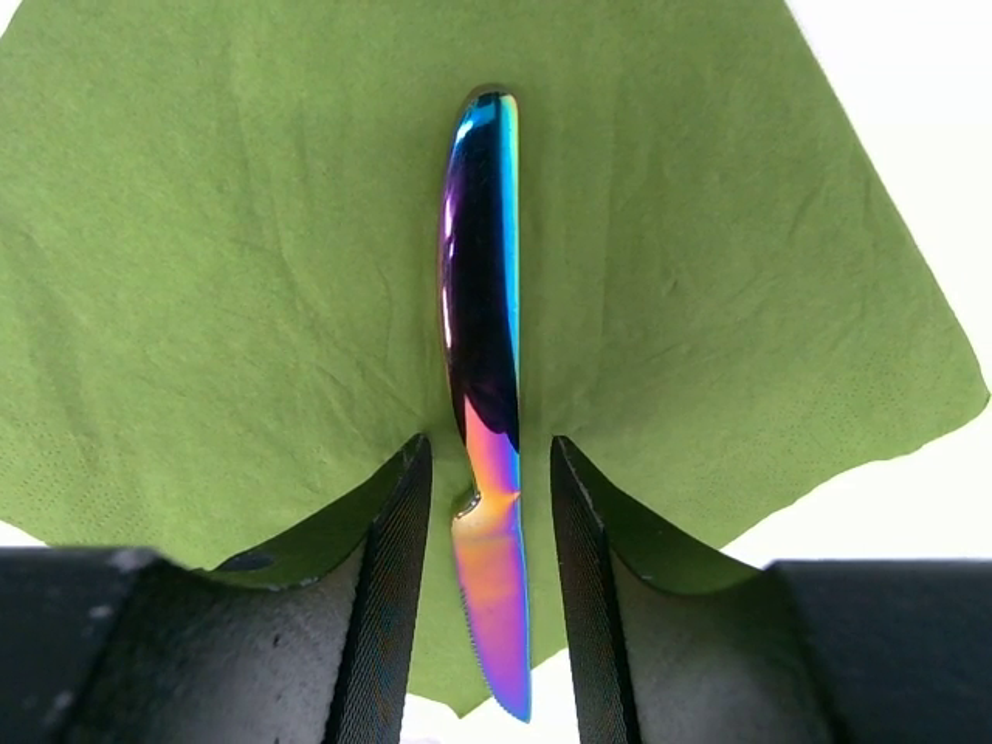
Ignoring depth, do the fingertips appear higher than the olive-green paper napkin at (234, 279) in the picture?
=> no
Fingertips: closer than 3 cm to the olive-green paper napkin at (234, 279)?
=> no
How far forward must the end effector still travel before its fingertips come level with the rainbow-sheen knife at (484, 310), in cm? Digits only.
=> 0.6
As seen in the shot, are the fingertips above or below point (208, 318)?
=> below
